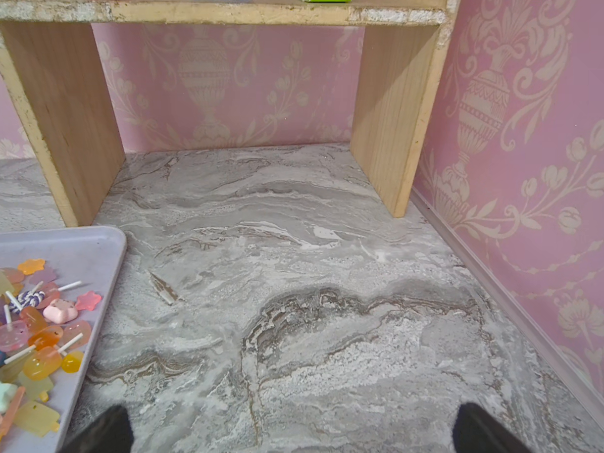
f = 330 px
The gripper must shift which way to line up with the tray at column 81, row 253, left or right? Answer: Left
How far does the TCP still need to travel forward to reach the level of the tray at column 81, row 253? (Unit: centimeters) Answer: Approx. 24.5 cm
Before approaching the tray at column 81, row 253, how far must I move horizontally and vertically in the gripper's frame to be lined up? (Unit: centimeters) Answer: Left 22.3 cm / down 8.8 cm
